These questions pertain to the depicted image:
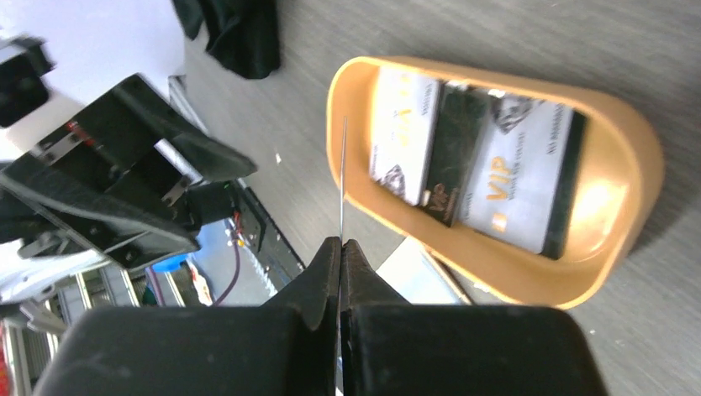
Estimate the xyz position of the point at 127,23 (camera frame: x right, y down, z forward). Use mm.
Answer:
(-374, -294, 602)

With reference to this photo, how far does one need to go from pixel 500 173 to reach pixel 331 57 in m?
0.178

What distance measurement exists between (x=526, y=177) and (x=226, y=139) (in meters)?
0.467

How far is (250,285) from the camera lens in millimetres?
648

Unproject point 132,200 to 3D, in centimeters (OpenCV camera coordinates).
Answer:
(-16.3, 0.2, 26.9)

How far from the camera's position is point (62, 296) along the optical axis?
369.3 cm

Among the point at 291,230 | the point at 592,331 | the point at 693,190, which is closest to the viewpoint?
the point at 693,190

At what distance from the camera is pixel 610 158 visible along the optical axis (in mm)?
163

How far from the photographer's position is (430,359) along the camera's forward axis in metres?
0.031

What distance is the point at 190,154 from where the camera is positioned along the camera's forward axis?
0.929ft

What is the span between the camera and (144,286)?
398.6 centimetres

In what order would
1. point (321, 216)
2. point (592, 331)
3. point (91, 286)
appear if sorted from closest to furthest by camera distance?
point (592, 331) < point (321, 216) < point (91, 286)

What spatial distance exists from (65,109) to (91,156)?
4.1cm

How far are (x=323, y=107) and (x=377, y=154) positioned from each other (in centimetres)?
9.6

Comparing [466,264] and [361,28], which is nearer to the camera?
[466,264]

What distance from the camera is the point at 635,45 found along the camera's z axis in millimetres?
151

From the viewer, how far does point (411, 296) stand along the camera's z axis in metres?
0.299

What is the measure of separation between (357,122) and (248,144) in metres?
0.264

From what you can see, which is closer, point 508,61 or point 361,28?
point 508,61

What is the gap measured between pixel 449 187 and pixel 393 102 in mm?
68

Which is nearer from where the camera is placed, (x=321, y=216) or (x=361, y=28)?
(x=361, y=28)

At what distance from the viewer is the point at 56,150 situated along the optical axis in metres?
0.239

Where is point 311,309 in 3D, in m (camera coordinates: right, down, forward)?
(-0.008, 0.023, 0.075)
